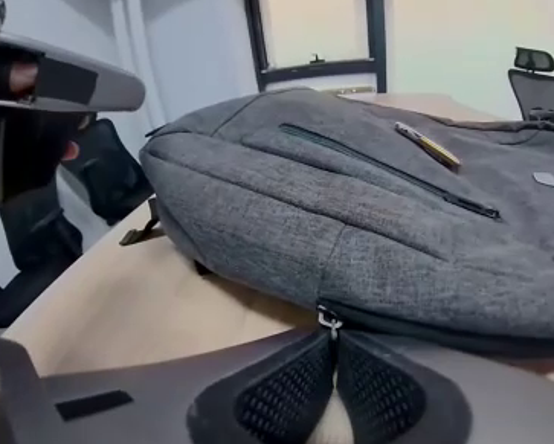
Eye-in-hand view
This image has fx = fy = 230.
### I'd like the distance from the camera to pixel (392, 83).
~129.0 cm

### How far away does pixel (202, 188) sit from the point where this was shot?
~13.3 cm

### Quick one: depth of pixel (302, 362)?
~8.2 cm

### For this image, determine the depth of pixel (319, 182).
~11.5 cm

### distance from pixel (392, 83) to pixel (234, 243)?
~171.6 cm

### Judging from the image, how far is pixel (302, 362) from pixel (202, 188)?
~10.2 cm

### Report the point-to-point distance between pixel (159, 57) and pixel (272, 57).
~84.2 cm

